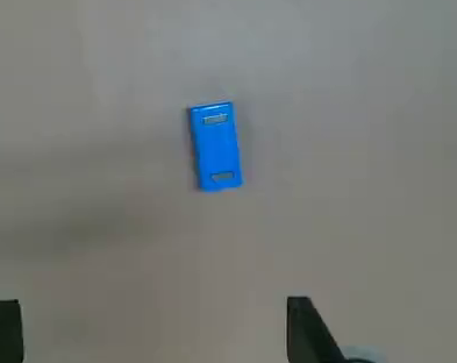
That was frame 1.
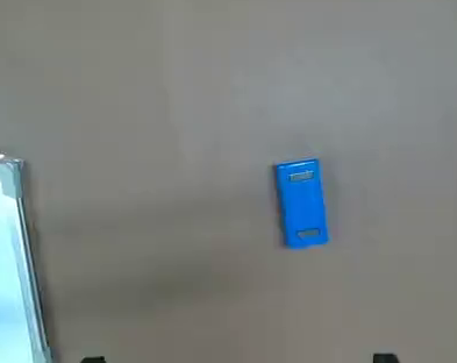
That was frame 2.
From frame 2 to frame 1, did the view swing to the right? yes
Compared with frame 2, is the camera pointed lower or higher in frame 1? lower
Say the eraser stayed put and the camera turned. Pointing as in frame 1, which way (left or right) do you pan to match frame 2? left
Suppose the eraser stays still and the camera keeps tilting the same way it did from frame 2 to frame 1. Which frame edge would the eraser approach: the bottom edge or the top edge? the top edge
